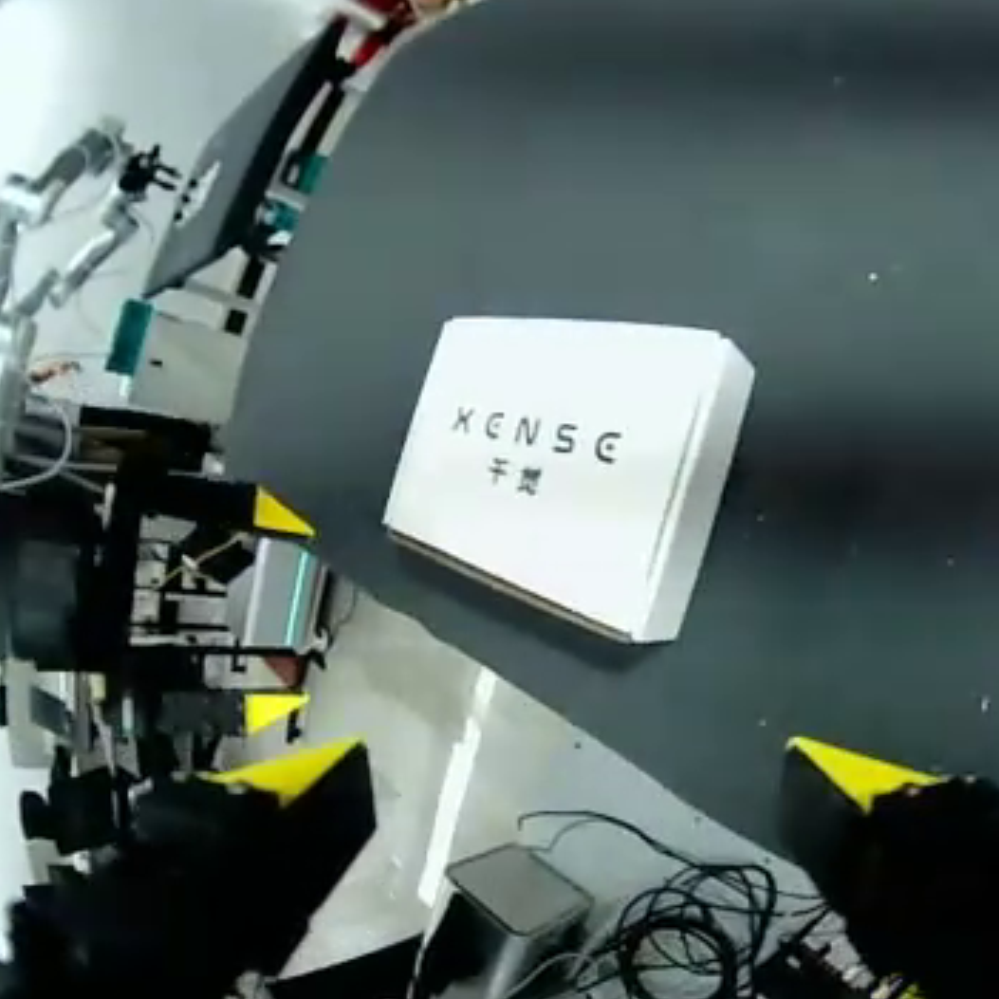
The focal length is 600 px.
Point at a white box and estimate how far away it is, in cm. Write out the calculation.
Pixel: (567, 453)
Endpoints: (525, 596), (605, 323)
Span in the image = √((605 − 525)² + (596 − 323)²) = 284 px
True span ≈ 14.8 cm
Distance = focal length × true span / span in the image = 600 × 14.8 / 284 = 31.3 cm
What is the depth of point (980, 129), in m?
0.213
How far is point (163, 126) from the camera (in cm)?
200.7
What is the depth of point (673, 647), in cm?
29.3
